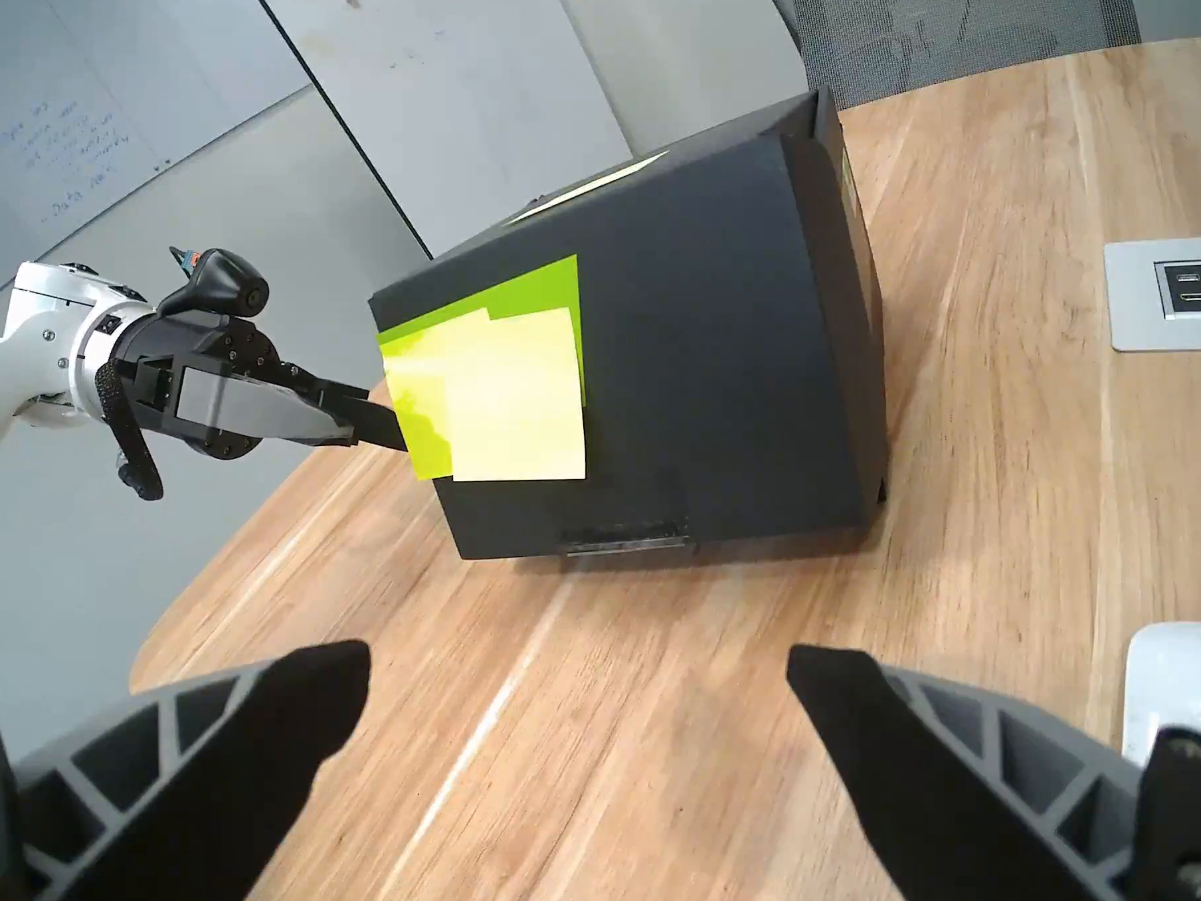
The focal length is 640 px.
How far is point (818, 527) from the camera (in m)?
0.275
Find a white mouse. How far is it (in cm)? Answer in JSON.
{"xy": [1194, 674], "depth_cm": 18.5}
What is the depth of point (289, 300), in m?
1.954
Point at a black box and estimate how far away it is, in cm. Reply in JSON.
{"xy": [727, 285], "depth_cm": 24.5}
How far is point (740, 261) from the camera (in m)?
0.240
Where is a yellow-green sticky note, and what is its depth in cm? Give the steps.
Location: (515, 395)
Edges: (509, 317), (517, 479)
Apparent span = sqrt((517 - 509)^2 + (479 - 317)^2) = 162 px
True span ≈ 7.6 cm
Depth = focal length * true span / apparent span = 640 * 7.6 / 162 = 30.0 cm
